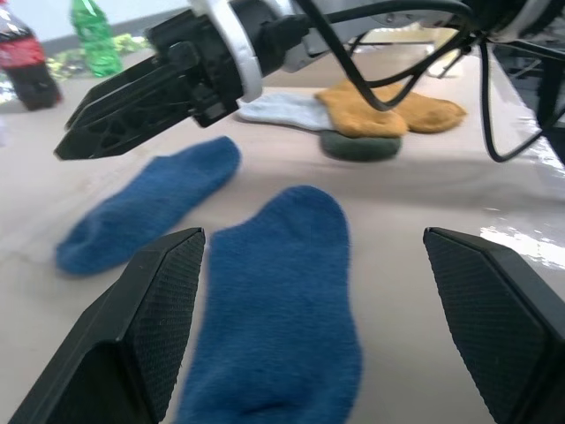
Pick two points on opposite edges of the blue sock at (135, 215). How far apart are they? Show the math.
Actual size ≈ 16.1 cm
Edges: (68, 271), (229, 138)
Size in pixels = √((229 - 68)² + (271 - 138)²) = 209 px
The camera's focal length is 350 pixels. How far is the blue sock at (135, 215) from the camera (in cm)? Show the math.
Distance = focal length × actual size / size in pixels = 350 × 16.1 / 209 = 27.0 cm
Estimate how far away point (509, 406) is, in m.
0.065
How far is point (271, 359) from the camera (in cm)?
14.9
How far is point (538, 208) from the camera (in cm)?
23.1
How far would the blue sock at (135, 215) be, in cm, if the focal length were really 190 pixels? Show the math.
Distance = focal length × actual size / size in pixels = 190 × 16.1 / 209 = 14.6 cm
